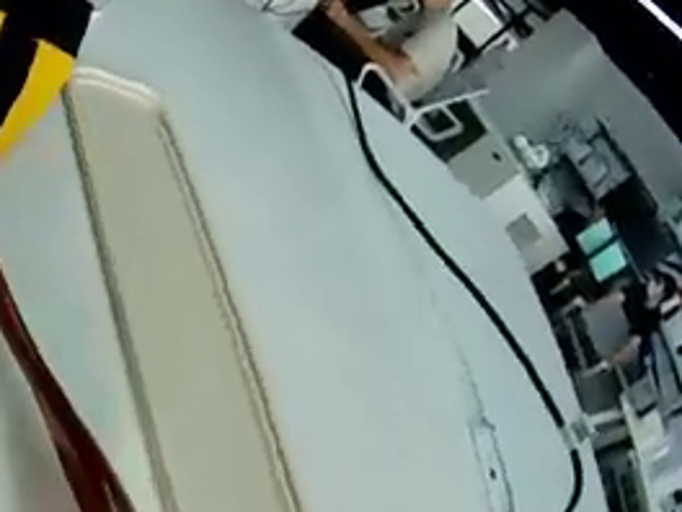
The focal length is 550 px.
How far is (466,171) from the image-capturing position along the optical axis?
10.601ft

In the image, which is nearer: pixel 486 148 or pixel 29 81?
pixel 29 81

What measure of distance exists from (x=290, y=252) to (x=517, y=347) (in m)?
0.206

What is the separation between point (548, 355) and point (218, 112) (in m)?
0.675

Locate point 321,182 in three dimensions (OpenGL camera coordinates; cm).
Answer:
(-1.2, 5.0, -37.4)

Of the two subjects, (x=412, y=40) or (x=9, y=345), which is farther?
(x=412, y=40)

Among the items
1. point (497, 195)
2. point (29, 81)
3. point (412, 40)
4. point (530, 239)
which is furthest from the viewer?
point (530, 239)

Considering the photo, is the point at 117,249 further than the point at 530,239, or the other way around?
the point at 530,239

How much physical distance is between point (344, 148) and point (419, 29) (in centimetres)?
181.6

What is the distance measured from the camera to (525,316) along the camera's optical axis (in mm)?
773

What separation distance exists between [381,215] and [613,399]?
12.663ft

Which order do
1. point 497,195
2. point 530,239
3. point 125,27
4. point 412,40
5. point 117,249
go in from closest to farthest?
point 117,249 → point 125,27 → point 412,40 → point 497,195 → point 530,239

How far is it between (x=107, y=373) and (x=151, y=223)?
0.073 metres

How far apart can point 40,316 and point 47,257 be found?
2.3 cm

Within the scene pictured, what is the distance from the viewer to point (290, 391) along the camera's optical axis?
217 millimetres

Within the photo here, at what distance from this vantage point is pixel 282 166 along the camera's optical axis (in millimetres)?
336

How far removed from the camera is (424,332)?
38.1cm

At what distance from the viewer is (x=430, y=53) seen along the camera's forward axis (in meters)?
2.083

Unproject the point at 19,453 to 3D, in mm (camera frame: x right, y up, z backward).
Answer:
(-76, -49, -109)

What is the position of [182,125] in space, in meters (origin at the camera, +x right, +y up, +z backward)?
(-0.078, 0.068, -0.267)

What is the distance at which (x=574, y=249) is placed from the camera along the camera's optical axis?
359.5cm

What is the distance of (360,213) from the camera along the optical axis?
402 mm

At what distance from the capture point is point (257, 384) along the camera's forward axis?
198 mm
